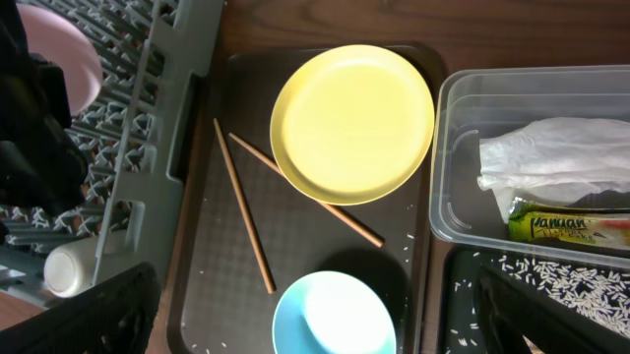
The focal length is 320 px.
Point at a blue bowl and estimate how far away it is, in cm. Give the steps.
Location: (331, 318)
Opposite edges: (275, 312), (388, 312)
Span in pixels = 388 - 275 = 113 px
Real span ≈ 11.2 cm
Distance = focal length · real span / span in pixels = 320 · 11.2 / 113 = 31.7 cm
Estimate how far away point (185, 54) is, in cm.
41.9
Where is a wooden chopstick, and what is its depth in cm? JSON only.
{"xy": [261, 259], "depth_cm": 37.8}
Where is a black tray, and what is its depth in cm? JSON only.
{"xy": [221, 304], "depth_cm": 38.9}
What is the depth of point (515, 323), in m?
0.077
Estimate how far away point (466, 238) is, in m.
0.305
